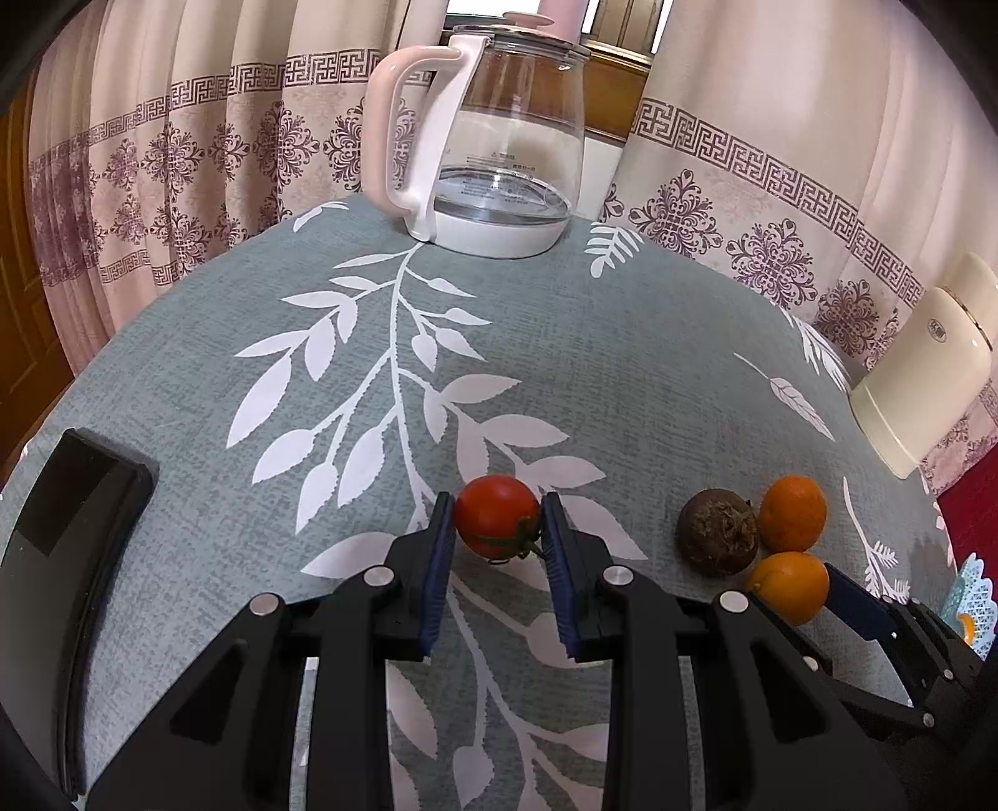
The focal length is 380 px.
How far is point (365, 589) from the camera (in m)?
0.070
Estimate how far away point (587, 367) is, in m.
0.208
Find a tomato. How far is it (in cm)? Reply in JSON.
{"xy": [496, 514], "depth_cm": 10.6}
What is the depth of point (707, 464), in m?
0.177
